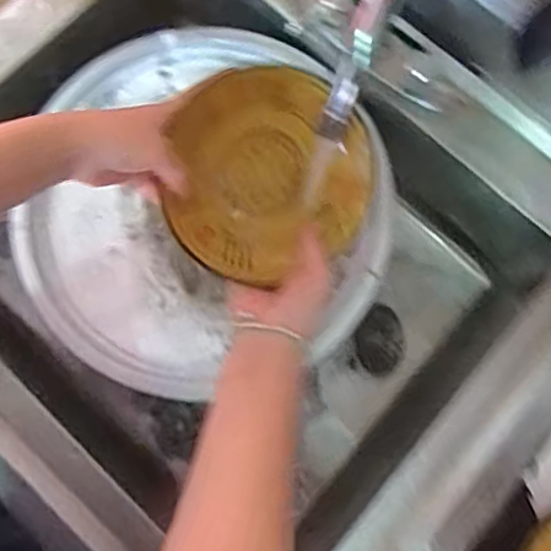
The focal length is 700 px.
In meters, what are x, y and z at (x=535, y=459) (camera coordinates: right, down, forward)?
(0.208, 0.143, 0.588)

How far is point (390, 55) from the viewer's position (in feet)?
1.995

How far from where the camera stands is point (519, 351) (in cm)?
61.2

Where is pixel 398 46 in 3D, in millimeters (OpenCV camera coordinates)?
(111, -209, 608)

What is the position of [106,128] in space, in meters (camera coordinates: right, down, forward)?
(-0.123, -0.108, 0.494)

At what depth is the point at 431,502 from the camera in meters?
0.581

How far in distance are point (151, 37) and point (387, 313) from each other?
386mm

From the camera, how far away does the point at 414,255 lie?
30.79 inches

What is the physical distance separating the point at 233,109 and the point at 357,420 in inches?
14.94

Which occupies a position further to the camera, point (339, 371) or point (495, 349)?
point (339, 371)

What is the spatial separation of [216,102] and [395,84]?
17.5 cm

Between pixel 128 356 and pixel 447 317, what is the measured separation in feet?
1.149

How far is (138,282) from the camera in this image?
660mm

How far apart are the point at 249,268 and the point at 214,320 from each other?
0.357 feet

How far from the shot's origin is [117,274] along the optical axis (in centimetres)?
65.9

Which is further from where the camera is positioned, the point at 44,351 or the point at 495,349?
the point at 44,351

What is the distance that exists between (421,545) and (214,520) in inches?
8.54

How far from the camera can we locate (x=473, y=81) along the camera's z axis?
0.641 meters

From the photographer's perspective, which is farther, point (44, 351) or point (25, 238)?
point (44, 351)

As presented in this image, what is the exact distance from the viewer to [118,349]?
2.122ft

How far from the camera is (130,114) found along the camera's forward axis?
504 millimetres
